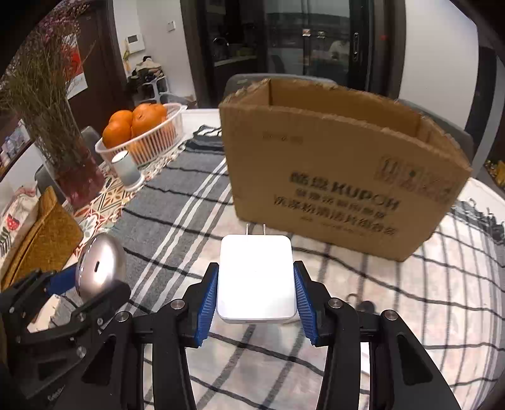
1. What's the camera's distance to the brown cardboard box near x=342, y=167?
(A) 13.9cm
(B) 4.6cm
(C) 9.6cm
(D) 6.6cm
(A)
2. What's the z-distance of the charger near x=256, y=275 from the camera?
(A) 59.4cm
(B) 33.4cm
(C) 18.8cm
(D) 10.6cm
(D)
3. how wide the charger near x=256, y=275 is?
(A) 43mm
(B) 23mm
(A)
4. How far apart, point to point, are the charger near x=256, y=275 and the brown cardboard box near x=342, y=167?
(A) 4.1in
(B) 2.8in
(A)
